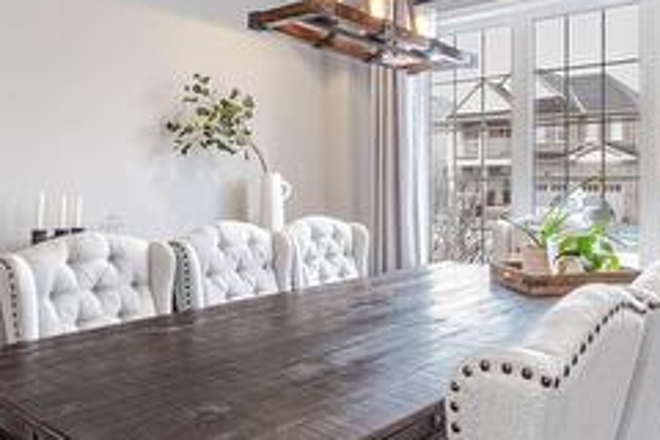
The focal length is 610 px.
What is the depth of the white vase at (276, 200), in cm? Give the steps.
Opposite edges: (275, 171), (273, 230)
Real size ~ 35.1 cm
Size in pixels = sqrt((275 - 273)**2 + (230 - 171)**2) = 59 px
Depth = focal length * real size / size in pixels = 610 * 35.1 / 59 = 362.9 cm
